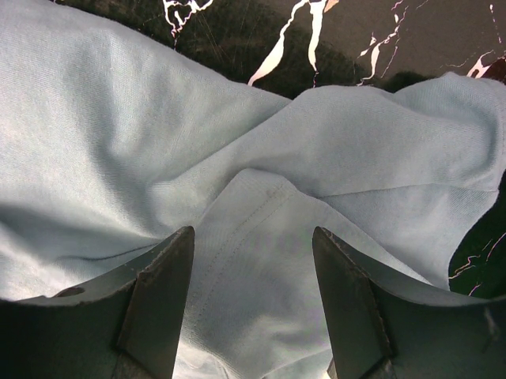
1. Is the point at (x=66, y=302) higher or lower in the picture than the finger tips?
Lower.
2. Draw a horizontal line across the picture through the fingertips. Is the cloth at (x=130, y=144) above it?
Yes.
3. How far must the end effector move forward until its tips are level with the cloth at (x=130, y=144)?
About 1.1 in.
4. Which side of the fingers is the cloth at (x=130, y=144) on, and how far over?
Left: 2.2 in.
